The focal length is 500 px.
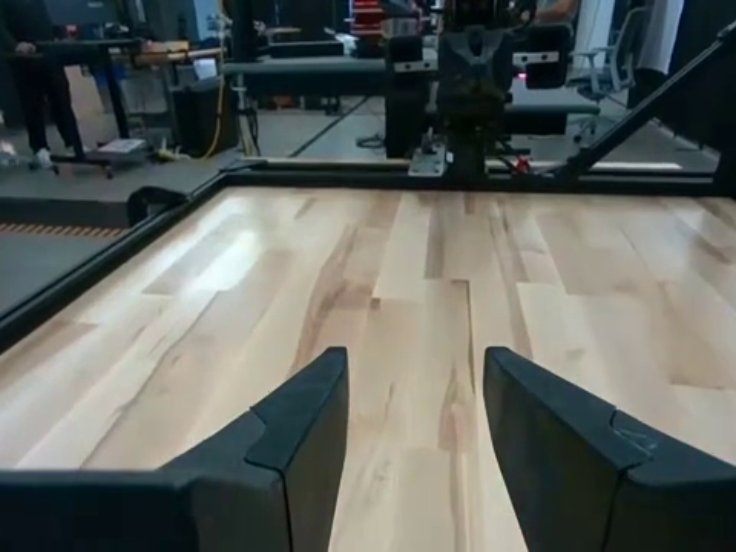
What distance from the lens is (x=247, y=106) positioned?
3.745 feet

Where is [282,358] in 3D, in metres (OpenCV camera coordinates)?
(-0.063, 0.061, 0.371)

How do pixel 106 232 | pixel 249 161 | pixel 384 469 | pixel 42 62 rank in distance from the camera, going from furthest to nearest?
pixel 42 62 > pixel 106 232 > pixel 249 161 > pixel 384 469

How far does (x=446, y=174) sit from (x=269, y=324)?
0.412 m

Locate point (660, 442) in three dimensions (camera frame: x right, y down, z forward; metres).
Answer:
(0.038, 0.022, 0.064)

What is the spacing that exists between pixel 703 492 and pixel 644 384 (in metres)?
0.333

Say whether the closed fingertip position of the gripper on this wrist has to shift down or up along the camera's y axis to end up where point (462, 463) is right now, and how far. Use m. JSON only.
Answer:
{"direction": "down", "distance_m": 0.086}

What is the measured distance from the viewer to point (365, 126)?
4.935 meters

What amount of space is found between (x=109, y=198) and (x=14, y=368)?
3617 mm

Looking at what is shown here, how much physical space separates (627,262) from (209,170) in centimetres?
407.1

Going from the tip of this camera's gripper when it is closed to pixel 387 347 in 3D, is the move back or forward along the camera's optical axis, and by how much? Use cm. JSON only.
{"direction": "forward", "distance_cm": 27.2}

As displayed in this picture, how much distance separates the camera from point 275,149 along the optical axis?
4.203 m

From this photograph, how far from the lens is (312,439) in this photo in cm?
7.0

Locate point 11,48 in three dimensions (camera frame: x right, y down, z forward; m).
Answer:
(-2.626, -1.677, 3.656)

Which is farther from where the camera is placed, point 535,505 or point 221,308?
point 221,308

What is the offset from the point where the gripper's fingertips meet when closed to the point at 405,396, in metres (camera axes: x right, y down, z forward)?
(0.014, 0.060, 0.221)

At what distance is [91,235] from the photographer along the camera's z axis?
9.689 feet

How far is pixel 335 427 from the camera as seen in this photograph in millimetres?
87

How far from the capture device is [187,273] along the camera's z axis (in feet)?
1.650

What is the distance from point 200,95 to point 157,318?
14.295 ft

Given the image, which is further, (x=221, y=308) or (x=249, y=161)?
(x=249, y=161)

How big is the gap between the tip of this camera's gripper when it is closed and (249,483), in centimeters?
6.6

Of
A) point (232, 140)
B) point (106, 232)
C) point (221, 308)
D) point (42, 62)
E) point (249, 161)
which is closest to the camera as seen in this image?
point (221, 308)

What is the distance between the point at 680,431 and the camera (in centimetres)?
29.3

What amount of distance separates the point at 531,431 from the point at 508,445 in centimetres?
1.1

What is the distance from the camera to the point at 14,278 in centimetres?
247.3

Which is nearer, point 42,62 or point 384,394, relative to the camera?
point 384,394
